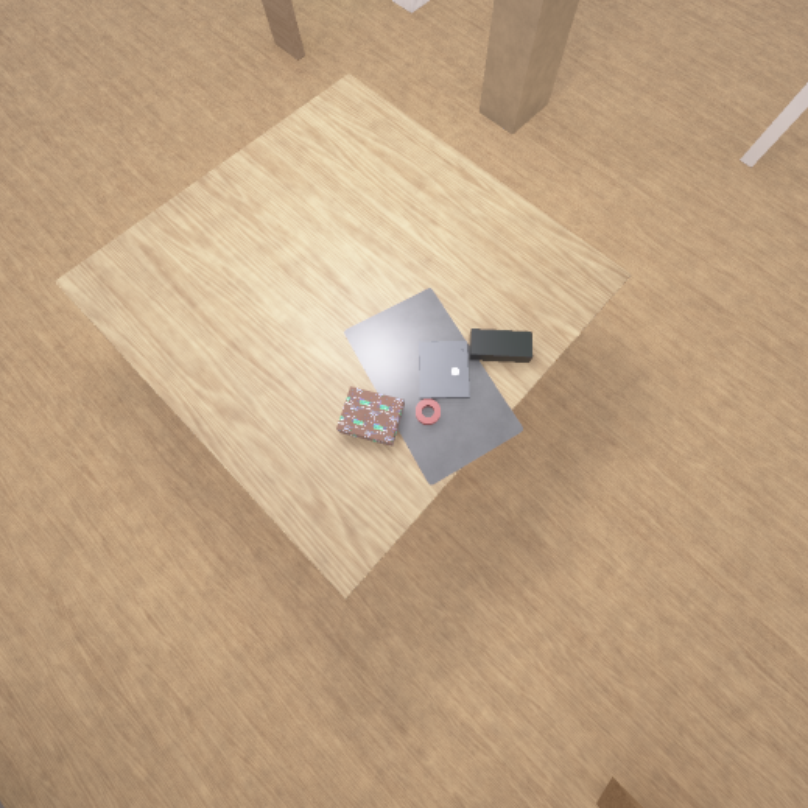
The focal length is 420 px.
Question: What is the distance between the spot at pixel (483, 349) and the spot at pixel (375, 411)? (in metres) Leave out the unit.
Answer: 0.31

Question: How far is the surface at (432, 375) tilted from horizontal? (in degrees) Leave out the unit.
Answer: 0

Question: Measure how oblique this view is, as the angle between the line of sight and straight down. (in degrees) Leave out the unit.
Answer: 15

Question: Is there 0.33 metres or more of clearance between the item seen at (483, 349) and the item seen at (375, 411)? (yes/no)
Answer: No

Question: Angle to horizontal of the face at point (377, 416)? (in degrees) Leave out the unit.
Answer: 0

